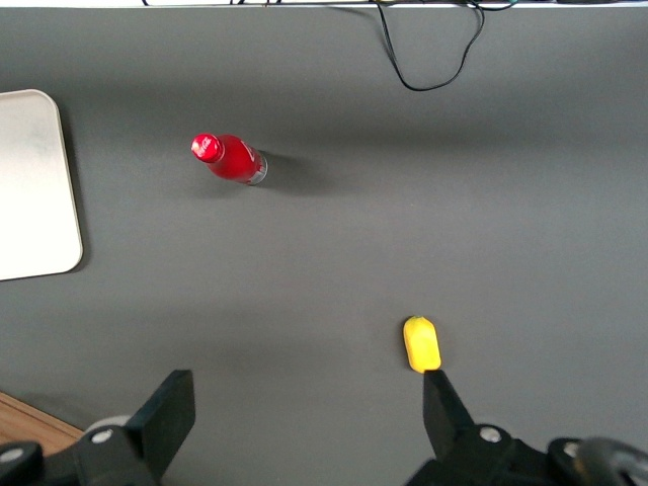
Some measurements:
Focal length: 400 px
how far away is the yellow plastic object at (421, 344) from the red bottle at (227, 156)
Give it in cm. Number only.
37.2
